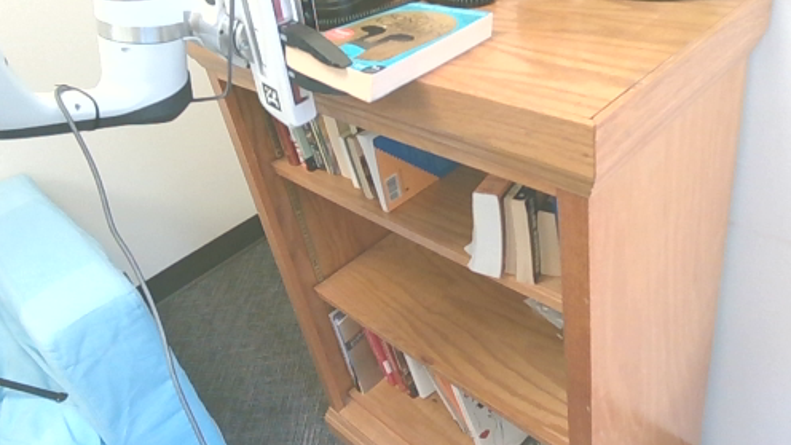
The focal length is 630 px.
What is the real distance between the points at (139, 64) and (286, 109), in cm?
17.0
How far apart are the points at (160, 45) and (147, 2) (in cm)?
4.9
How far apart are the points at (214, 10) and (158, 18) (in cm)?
6.3
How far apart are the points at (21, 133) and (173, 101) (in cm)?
16.8
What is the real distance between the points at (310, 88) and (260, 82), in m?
0.098
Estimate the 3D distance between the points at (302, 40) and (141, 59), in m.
0.207
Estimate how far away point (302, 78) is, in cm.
69.0
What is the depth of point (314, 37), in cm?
65.1
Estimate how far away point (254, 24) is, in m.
0.689
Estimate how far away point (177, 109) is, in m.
0.762
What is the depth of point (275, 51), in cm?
68.8
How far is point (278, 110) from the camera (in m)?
0.758
